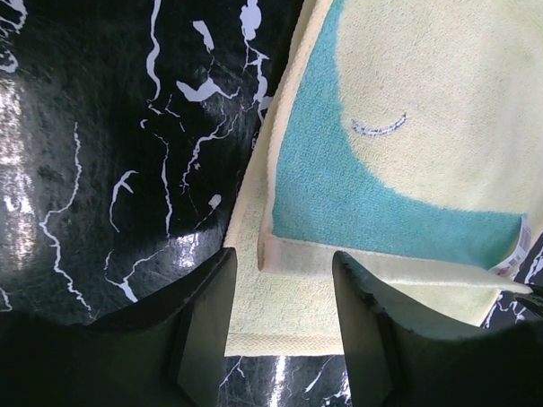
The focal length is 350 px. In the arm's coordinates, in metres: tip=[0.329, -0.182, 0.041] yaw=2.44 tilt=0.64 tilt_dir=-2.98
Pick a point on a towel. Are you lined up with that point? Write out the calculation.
Towel: pixel (284, 314)
Spot straight below the gripper: (260, 234)
Offset right in the image ≈ 0.015 m
Offset up in the image ≈ -0.057 m
Image right, in the arm's axes = (cos(yaw), sin(yaw)) = (cos(2.44), sin(2.44)) = (-0.764, 0.645)
Image up, in the arm's axes = (-sin(yaw), cos(yaw)) = (-0.645, -0.764)
Move = offset right · image right + offset up · image up = 0.015 · (-0.764, 0.645) + (-0.057) · (-0.645, -0.764) = (0.025, 0.053) m
Goal = tip + move = (0.329, -0.182) + (0.025, 0.053) = (0.354, -0.129) m
Length of the move = √(0.025² + 0.053²) = 0.059 m
Lined up (within 0.02 m)? 0.059 ≥ 0.02, so no
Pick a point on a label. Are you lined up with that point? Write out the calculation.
Label: pixel (509, 264)
Spot straight below the gripper: (260, 234)
Offset right in the image ≈ 0.184 m
Offset up in the image ≈ -0.052 m
Image right, in the arm's axes = (cos(yaw), sin(yaw)) = (cos(2.44), sin(2.44)) = (-0.764, 0.645)
Image up, in the arm's axes = (-sin(yaw), cos(yaw)) = (-0.645, -0.764)
Move = offset right · image right + offset up · image up = 0.184 · (-0.764, 0.645) + (-0.052) · (-0.645, -0.764) = (-0.107, 0.158) m
Goal = tip + move = (0.329, -0.182) + (-0.107, 0.158) = (0.222, -0.024) m
Length of the move = √((-0.107)² + 0.158²) = 0.191 m
Lined up (within 0.02 m)? 0.191 ≥ 0.02, so no
